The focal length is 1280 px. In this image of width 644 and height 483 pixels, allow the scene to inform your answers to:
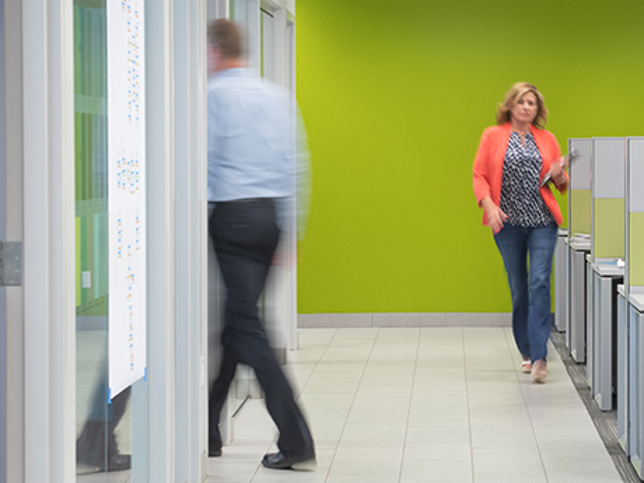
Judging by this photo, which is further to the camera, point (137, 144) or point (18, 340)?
point (137, 144)

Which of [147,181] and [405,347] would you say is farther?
[405,347]

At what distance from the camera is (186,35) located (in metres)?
4.75

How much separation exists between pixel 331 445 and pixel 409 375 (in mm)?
1941

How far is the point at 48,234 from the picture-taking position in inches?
118

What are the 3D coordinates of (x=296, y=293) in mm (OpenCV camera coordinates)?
(-177, 361, 8956)

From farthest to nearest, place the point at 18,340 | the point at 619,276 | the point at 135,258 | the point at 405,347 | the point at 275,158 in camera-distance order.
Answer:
the point at 405,347 → the point at 619,276 → the point at 275,158 → the point at 135,258 → the point at 18,340

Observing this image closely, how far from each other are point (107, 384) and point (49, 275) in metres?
0.76

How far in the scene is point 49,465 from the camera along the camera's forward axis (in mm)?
3060

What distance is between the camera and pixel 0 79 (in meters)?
3.01

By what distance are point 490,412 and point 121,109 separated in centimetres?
302

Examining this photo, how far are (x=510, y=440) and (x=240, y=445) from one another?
3.88 feet

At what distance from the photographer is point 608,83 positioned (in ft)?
31.8

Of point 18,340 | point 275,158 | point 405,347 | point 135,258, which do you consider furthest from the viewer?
point 405,347

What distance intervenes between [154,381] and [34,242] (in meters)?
1.33

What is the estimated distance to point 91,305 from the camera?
3.53 meters

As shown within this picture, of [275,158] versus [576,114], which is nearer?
[275,158]

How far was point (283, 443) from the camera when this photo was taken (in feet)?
16.7

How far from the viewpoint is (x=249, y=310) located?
4.83 metres

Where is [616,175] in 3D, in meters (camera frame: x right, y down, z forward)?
(1.55, -0.35, 6.69)

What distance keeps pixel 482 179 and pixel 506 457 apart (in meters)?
2.21

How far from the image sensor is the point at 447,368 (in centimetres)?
766

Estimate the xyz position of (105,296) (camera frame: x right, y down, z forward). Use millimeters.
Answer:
(-607, 155, 3684)
